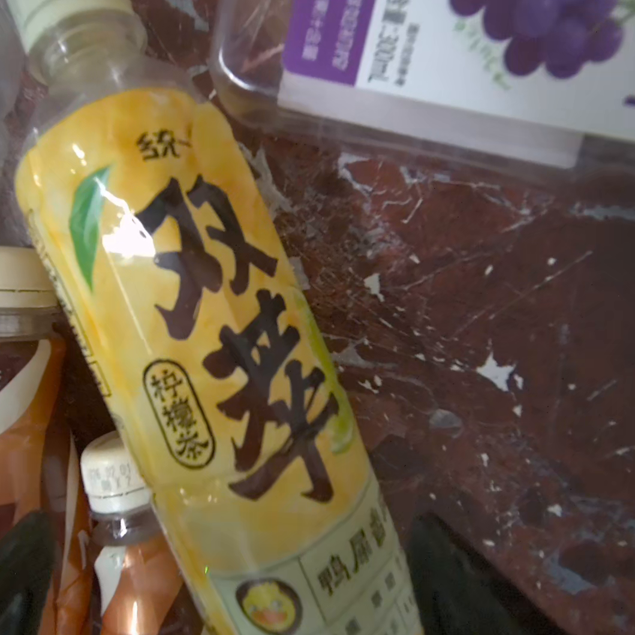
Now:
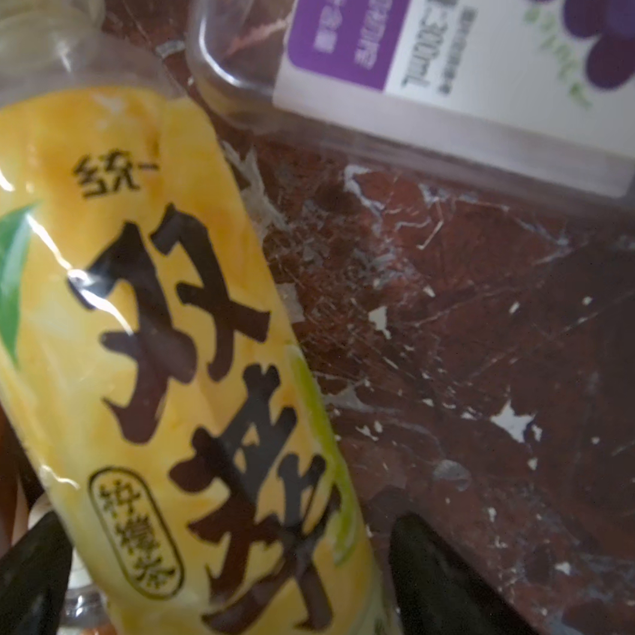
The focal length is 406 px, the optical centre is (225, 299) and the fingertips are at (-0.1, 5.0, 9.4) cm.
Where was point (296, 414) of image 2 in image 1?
[299, 333]
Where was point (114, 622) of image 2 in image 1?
[160, 502]
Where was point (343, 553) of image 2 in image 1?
[341, 446]
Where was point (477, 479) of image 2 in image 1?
[469, 427]
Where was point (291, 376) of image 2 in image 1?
[294, 306]
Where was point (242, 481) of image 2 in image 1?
[257, 371]
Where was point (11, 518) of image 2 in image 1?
[65, 465]
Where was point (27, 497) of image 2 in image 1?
[77, 447]
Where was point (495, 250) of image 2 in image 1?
[468, 222]
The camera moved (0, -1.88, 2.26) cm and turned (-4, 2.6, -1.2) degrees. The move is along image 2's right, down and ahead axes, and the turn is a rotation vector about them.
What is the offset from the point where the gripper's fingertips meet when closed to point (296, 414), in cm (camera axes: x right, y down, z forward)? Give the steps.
Match in image 1: (299, 333)
Lens distortion: small
With the camera's turn undone = (299, 333) rotated by (4, -2.6, 1.2) degrees = (279, 306)
Disparity in y = 306 − 414 = -108 px
Pixels from centre = 306 − 299 = 7 px
Depth = (focal length × move down − pixels from centre × move ahead) ÷ disparity = (406 × (-1.88) − 7 × 2.26) ÷ (-108) = (-763.28 − 15.82) ÷ (-108) = -779.1 ÷ (-108) = 7.2 cm
Right of the camera = (x − centre x) × depth ÷ focal length = (296 − 225) × 7.2 ÷ 406 = 1.3 cm
Down from the camera = (y − centre y) × depth ÷ focal length = (414 − 299) × 7.2 ÷ 406 = 2.0 cm
Offset = (right, down, depth) − fingertips = (1.3, 2.0, 7.2) − (-0.1, 5.0, 9.4) = (1.4, -3.0, -2.2) cm
Between the fingers? no
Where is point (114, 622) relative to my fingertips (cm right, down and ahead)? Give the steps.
Match in image 1: (160, 502)
Lens distortion: small
With the camera's turn undone = (160, 502) rotated by (4, -2.6, 1.2) degrees = (139, 468)
Disparity in y = 468 − 622 = -154 px
Pixels from centre = 468 − 299 = 169 px
Depth = (focal length × move down − pixels from centre × move ahead) ÷ disparity = (406 × (-1.88) − 169 × 2.26) ÷ (-154) = (-763.28 − 381.94) ÷ (-154) = -1145.22 ÷ (-154) = 7.4 cm
Right of the camera ≈ -2.0 cm
Down from the camera ≈ 5.5 cm
Offset = (right, down, depth) − fingertips = (-2.0, 5.5, 7.4) − (-0.1, 5.0, 9.4) = (-1.9, 0.5, -2.0) cm
Between the fingers? yes
